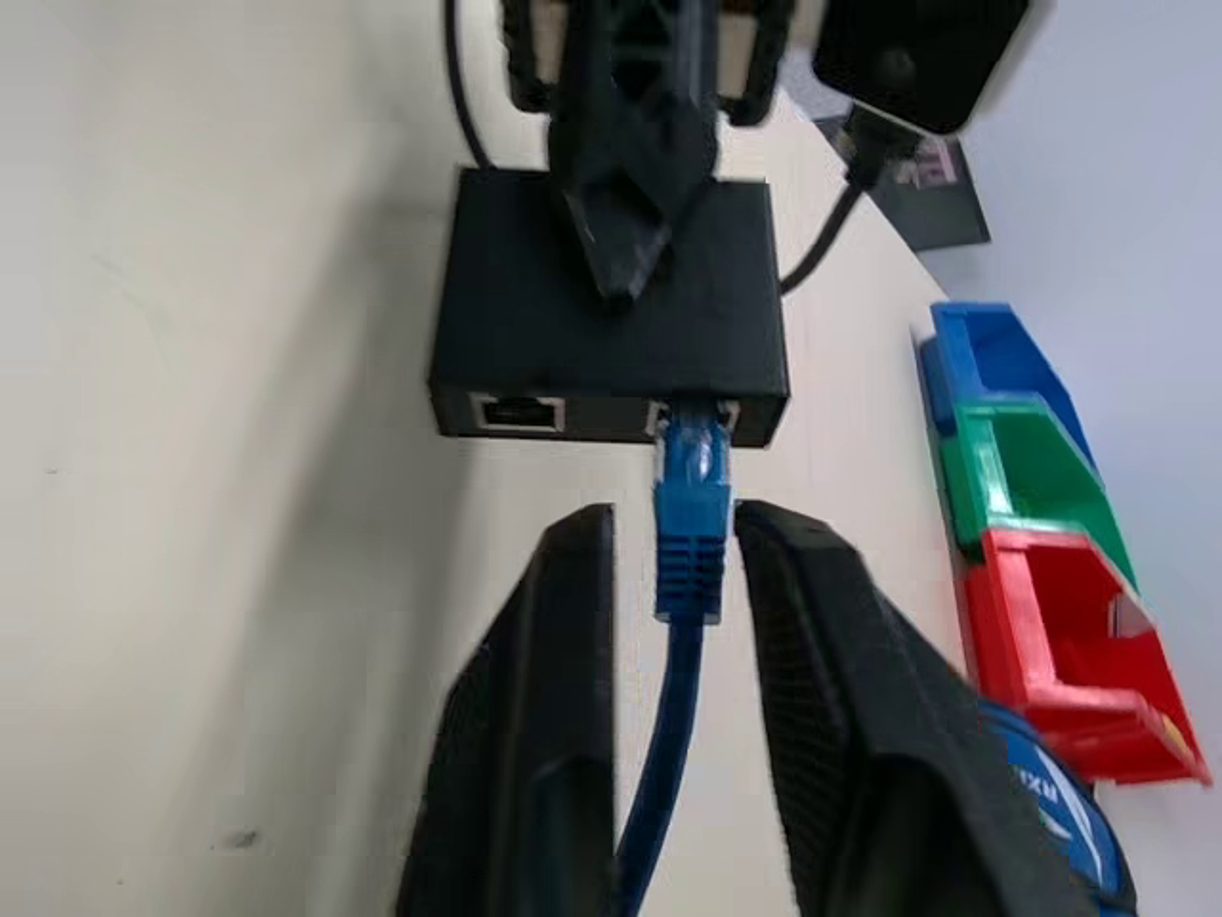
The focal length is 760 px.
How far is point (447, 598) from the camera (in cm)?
19.6
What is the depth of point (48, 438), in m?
0.143
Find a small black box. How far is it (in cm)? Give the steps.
Position in the image: (537, 362)
Edges: (444, 301), (780, 314)
Apparent size = sqrt((780 - 444)**2 + (314 - 301)**2) = 336 px
Real size ~ 5.2 cm
Depth = focal length * real size / apparent size = 760 * 5.2 / 336 = 11.8 cm
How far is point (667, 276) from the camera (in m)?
0.118
